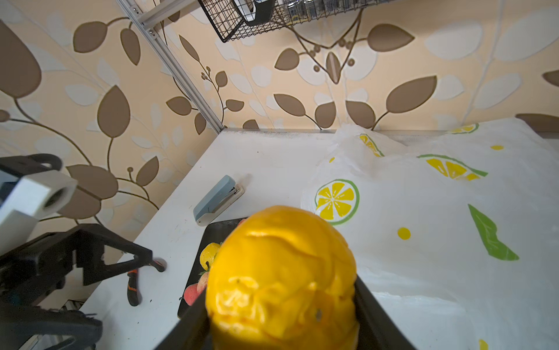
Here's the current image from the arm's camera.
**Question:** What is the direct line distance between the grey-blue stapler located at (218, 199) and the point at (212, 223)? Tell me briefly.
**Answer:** Looks like 6.2cm.

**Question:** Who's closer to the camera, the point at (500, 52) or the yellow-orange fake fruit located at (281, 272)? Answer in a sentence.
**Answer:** It looks like the yellow-orange fake fruit located at (281, 272) is nearer.

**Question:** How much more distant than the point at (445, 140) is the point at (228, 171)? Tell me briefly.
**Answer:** That's about 38.1cm.

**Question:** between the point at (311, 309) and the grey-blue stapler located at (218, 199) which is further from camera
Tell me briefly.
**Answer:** The grey-blue stapler located at (218, 199), by depth.

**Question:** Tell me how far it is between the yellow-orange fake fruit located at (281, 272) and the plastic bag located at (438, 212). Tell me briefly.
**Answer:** Just about 22.2cm.

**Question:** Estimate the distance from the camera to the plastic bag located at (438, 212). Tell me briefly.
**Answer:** Estimated at 21.1cm.

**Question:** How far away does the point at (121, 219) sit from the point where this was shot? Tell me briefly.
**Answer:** The camera is 67.2cm from the point at (121, 219).

